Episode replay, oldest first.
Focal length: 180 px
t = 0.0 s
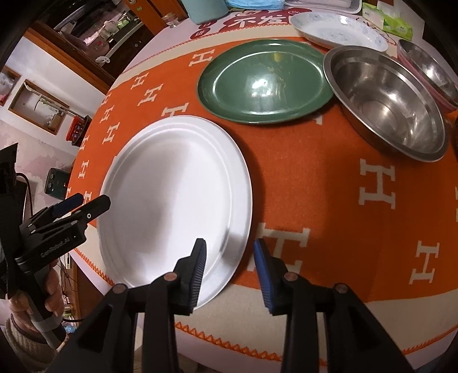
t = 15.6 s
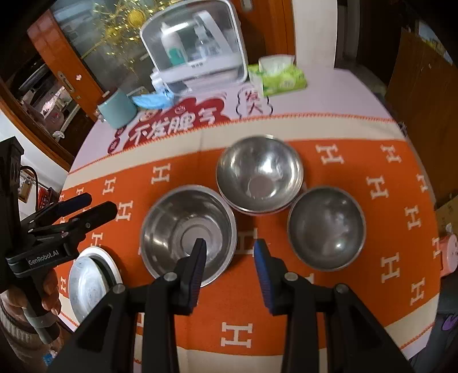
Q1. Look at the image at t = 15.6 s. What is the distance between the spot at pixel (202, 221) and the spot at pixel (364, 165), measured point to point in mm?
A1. 326

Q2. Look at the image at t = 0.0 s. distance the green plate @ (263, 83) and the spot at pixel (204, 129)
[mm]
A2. 97

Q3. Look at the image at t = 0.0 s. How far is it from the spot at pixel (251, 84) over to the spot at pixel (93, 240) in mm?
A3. 347

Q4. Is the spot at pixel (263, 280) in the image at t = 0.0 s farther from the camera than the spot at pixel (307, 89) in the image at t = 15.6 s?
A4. nope

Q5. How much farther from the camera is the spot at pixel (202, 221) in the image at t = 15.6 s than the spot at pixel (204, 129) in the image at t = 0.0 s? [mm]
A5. 111

